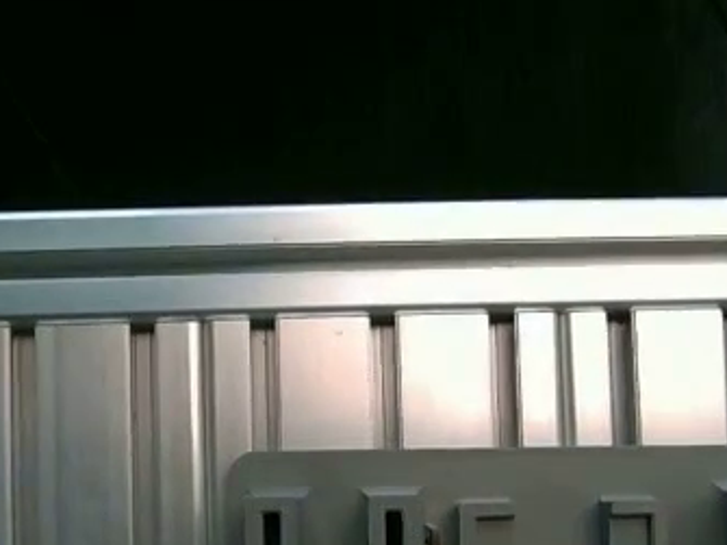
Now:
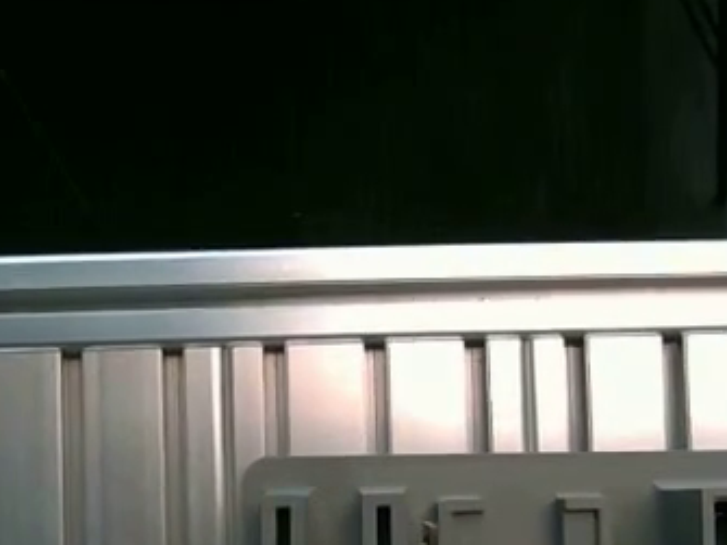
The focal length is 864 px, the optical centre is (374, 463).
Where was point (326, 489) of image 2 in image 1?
[324, 490]
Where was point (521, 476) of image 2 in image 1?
[557, 475]
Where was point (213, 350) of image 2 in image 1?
[191, 325]
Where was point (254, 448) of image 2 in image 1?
[239, 442]
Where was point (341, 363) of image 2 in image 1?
[343, 341]
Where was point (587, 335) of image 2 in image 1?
[633, 308]
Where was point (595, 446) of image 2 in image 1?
[644, 439]
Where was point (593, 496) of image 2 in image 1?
[644, 498]
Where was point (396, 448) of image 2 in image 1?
[407, 441]
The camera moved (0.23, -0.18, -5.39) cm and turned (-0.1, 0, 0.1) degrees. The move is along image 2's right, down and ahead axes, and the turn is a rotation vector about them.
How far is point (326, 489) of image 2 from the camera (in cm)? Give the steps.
Same point in image 1: (324, 490)
Lens distortion: small
With the camera's turn undone = (324, 490) rotated by (0.1, 0, -0.1) degrees = (324, 489)
Disparity in x = 324 − 326 = -2 px, too small to triangulate
Depth by eye ≈ 32.9 cm
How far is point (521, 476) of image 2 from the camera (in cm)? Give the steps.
Same point in image 1: (557, 475)
Lens distortion: small
With the camera's turn undone = (557, 475) rotated by (0.1, 0, -0.1) degrees = (557, 473)
Disparity in x = 557 − 521 = 36 px
Pixels from centre = 557 − 374 = 183 px
Depth = (focal length × move right − pixels from centre × move ahead) / disparity = (864 × 0.23 − 183 × (-5.39)) / 36 = (198.72 − (-986.37)) / 36 = 1185.09 / 36 = 32.9 cm
